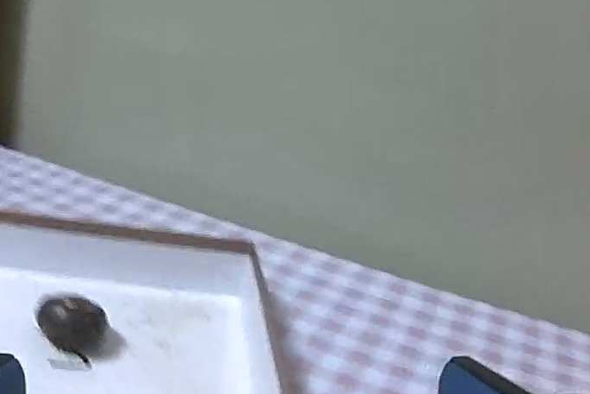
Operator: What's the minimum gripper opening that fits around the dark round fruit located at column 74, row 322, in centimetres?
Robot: I'd say 4.3 cm.
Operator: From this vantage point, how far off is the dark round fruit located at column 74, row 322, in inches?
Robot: Approximately 14.2 in.
